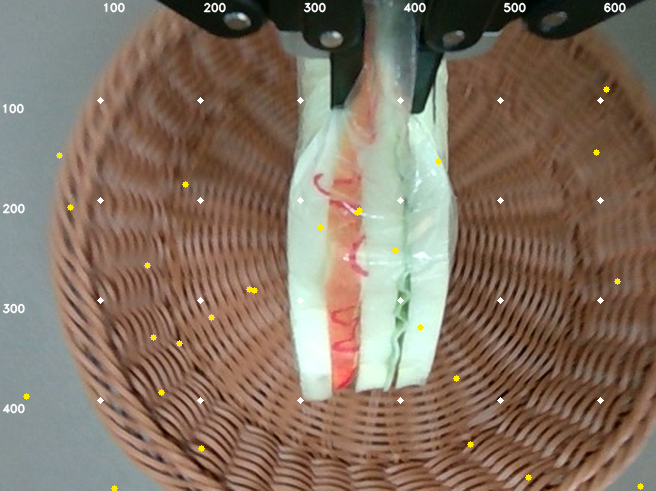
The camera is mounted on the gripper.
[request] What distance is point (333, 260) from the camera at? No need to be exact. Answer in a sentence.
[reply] The depth is 181 mm.
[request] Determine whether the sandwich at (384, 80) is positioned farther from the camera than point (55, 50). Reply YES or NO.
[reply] NO
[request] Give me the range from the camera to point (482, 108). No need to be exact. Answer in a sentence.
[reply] The camera is 311 mm from point (482, 108).
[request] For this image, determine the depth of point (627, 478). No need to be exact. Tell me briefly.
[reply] Maybe 289 mm.
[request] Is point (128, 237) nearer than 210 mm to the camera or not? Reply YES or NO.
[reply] NO
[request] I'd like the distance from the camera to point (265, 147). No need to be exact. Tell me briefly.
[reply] Around 303 mm.
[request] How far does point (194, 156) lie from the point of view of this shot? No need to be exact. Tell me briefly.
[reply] About 296 mm.
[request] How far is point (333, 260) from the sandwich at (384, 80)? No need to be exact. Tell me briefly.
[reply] Close to 58 mm.
